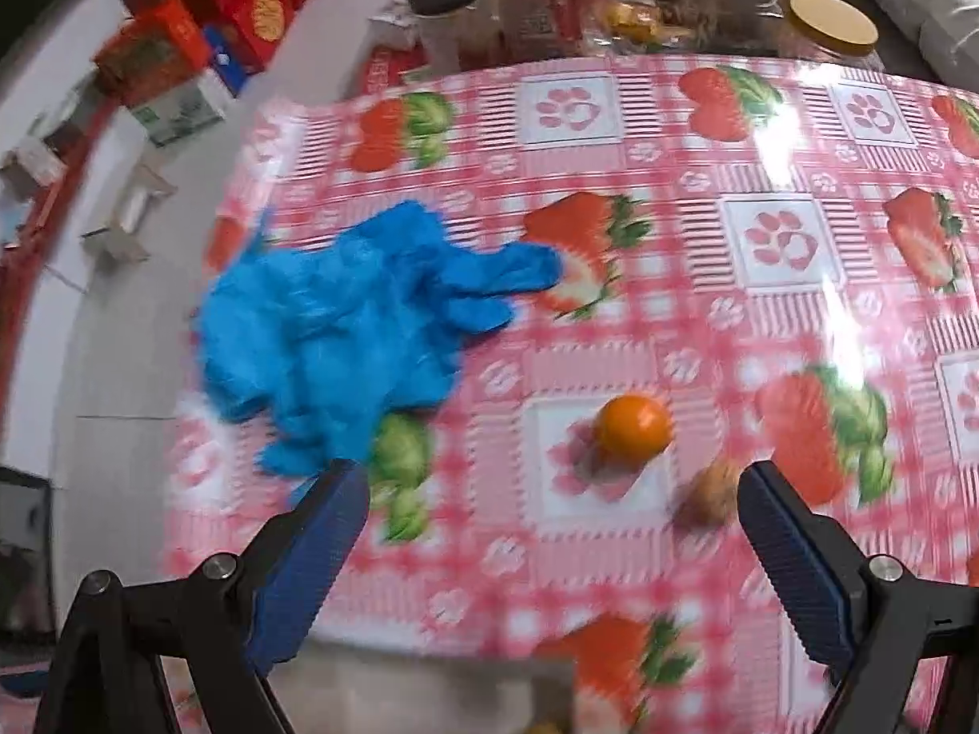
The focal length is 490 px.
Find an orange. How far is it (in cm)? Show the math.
Location: (633, 424)
Endpoints: (595, 420), (671, 438)
Size in the image = √((671 − 595)² + (438 − 420)²) = 78 px
Real size ≈ 3.7 cm
Distance = focal length × real size / size in the image = 490 × 3.7 / 78 = 23.2 cm
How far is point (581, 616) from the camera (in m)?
0.21
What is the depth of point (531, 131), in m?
0.33
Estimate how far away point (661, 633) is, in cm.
20.4
